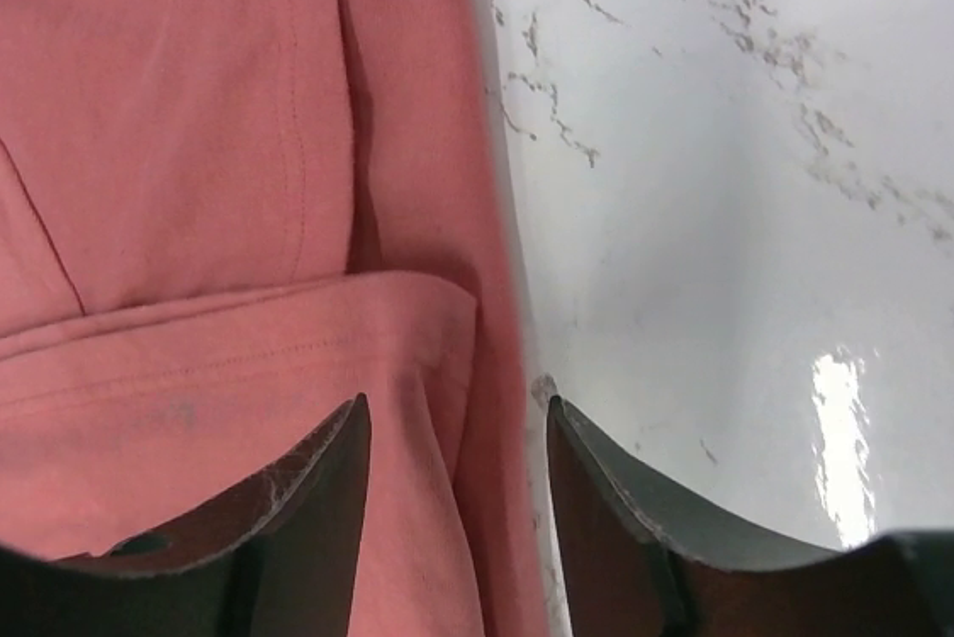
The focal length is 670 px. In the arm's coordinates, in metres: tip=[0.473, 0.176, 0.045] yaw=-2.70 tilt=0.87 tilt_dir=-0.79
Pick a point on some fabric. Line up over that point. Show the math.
Fabric: pixel (199, 121)
Where the gripper would land: (494, 400)
Gap right in the image: about -0.085 m
Gap up in the image: about 0.078 m
Image right, in the arm's axes = (cos(yaw), sin(yaw)) = (cos(-2.70), sin(-2.70)) = (-0.904, -0.427)
Image up, in the arm's axes = (-sin(yaw), cos(yaw)) = (0.427, -0.904)
Move = gap right * image right + gap up * image up = -0.085 * (-0.904, -0.427) + 0.078 * (0.427, -0.904) = (0.110, -0.034) m
Target = tip + move = (0.473, 0.176) + (0.110, -0.034) = (0.583, 0.142) m
Length of the move = sqrt(0.110^2 + (-0.034)^2) = 0.115 m
Lined up before the move (within 0.02 m)? 0.115 >= 0.02, so no
